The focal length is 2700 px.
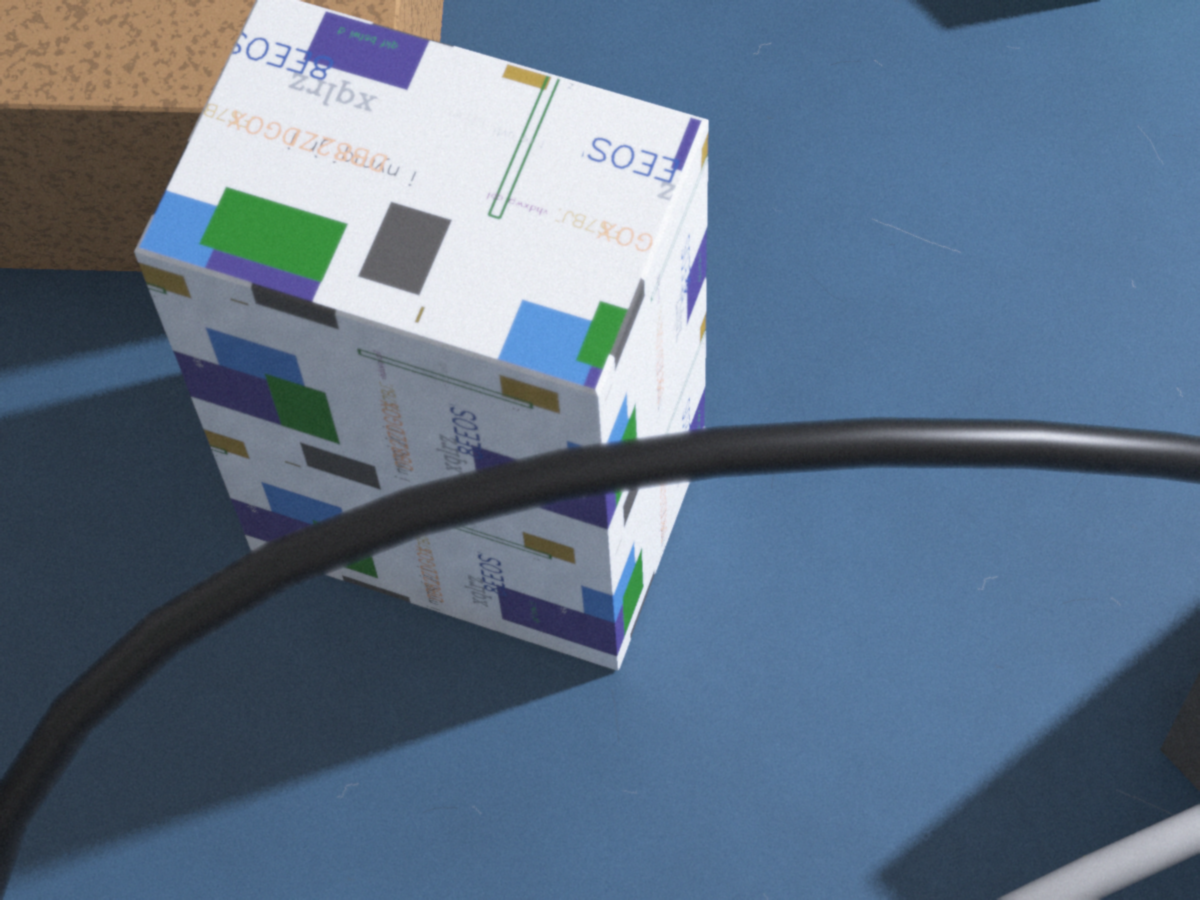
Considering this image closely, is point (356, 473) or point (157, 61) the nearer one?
point (356, 473)

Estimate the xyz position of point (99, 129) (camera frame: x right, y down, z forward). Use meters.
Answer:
(-0.114, -0.073, 0.614)

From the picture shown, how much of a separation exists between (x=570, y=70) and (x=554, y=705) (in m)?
0.173

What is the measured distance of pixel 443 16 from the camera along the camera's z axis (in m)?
0.706

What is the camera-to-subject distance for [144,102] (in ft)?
1.989

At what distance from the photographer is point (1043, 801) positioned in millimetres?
614

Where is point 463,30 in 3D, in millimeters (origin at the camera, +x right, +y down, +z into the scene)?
(-36, -109, 704)

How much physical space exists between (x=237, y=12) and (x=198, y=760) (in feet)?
0.565

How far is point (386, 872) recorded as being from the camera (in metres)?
0.612

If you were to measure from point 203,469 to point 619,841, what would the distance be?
138 mm

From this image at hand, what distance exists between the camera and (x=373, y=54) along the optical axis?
1.722 feet

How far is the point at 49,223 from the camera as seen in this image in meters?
0.656

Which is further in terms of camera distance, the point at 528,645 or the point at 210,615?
the point at 528,645

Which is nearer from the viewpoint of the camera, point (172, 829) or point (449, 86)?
point (449, 86)

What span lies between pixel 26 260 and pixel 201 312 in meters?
0.165

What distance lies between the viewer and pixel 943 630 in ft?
2.073

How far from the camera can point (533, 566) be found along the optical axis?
0.586 m
